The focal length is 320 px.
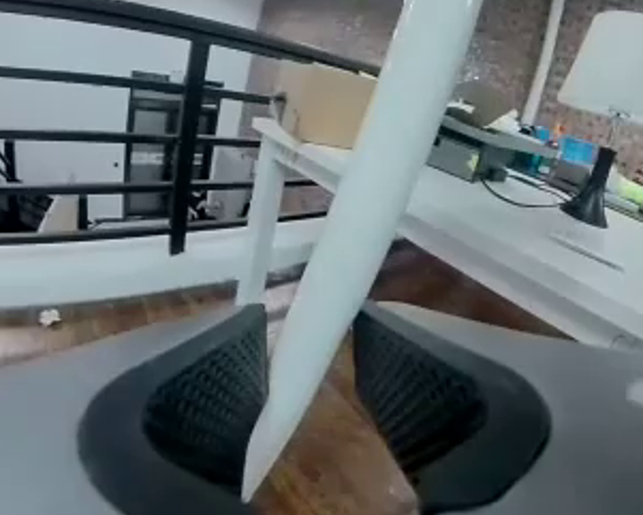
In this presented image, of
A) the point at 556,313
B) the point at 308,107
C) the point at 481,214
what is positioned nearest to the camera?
the point at 556,313

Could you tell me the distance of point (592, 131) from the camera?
2.244 meters

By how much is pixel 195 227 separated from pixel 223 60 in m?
5.871

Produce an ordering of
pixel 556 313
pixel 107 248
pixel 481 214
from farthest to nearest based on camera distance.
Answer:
pixel 107 248 → pixel 481 214 → pixel 556 313

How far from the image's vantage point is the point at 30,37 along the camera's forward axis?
3.104 meters

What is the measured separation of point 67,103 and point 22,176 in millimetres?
1451

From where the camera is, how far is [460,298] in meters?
1.681

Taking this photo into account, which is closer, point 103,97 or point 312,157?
point 312,157

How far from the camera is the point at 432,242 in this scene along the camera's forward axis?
0.435 m

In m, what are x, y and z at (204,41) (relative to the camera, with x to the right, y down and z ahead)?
(-0.378, -0.664, 0.817)

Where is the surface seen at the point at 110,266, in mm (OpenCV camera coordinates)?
(-760, 71, 1069)

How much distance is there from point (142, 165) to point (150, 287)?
6.071m

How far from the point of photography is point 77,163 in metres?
4.510

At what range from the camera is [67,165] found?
4389 millimetres

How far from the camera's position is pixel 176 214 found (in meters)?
1.145

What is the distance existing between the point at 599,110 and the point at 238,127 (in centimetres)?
710.8

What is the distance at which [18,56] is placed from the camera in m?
3.137

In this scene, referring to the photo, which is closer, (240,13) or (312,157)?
(312,157)

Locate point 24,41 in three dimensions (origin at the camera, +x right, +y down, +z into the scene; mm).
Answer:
(-4737, -2982, 3075)

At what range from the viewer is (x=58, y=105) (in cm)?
402.0

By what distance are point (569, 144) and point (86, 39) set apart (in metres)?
6.346

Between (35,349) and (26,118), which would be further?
(26,118)

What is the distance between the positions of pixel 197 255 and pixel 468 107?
1.113 metres
